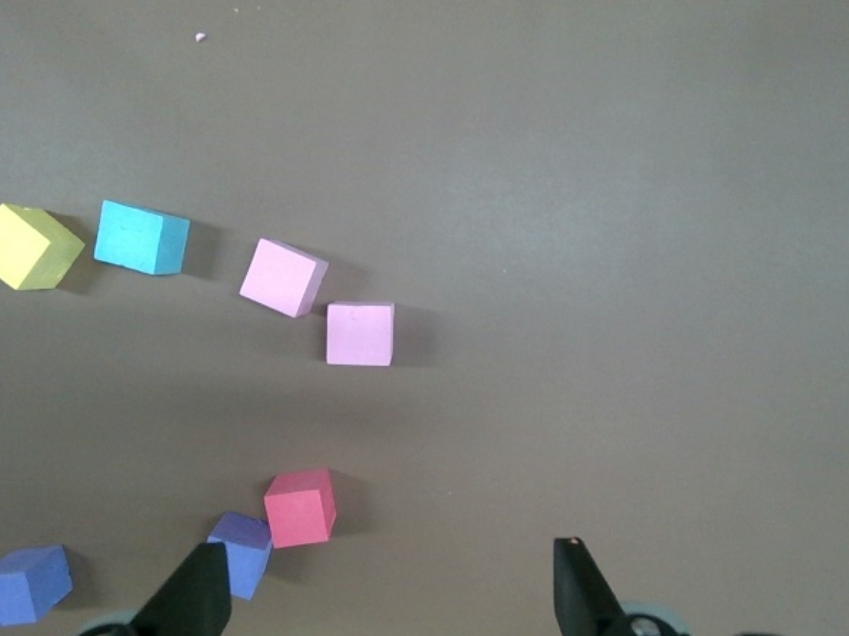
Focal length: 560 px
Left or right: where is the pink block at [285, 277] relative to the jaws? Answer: left
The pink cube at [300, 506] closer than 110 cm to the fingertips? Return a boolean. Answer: True
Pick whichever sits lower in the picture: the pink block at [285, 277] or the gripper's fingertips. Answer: The gripper's fingertips
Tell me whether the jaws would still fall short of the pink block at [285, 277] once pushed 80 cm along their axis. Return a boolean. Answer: False
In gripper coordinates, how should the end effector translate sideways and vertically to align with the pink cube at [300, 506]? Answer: Left 11.9 cm / down 15.4 cm
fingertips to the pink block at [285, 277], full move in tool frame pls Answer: Left 12.5 cm / up 8.1 cm / forward 38.4 cm
